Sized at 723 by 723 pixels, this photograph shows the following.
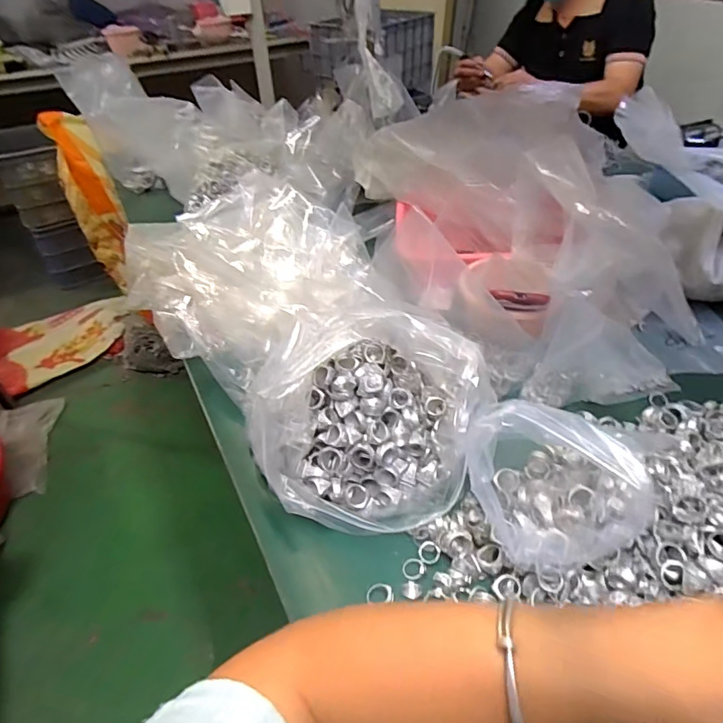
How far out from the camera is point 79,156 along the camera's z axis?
130.7 cm

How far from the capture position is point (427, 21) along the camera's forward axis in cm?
216.8

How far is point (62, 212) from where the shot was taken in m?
1.774

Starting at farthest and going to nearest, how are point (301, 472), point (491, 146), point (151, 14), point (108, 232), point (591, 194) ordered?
1. point (151, 14)
2. point (108, 232)
3. point (491, 146)
4. point (591, 194)
5. point (301, 472)

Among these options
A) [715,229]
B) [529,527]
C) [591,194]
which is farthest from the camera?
[715,229]

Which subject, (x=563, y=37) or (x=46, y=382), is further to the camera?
(x=46, y=382)

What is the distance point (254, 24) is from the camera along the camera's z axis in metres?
1.183

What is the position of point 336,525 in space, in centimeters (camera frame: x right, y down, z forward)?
(-2.5, 17.0, 51.0)

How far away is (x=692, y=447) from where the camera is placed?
1.716 ft

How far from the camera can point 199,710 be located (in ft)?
0.724

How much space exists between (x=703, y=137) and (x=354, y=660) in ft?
3.398

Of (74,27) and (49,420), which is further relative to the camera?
(74,27)

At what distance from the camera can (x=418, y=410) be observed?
0.587 m

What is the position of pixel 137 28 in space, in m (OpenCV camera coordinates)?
(-0.925, -1.374, 2.032)

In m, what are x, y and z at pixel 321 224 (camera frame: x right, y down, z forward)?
(-0.068, -0.232, 0.832)

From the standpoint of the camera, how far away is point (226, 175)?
3.412 ft

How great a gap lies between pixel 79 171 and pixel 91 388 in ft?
2.254

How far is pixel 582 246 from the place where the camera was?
59.1 centimetres

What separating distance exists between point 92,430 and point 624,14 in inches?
76.90

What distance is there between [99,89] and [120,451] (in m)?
0.995

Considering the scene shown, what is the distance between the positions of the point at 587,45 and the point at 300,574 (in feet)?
5.395

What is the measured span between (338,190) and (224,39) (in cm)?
158.2

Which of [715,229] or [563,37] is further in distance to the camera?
[563,37]
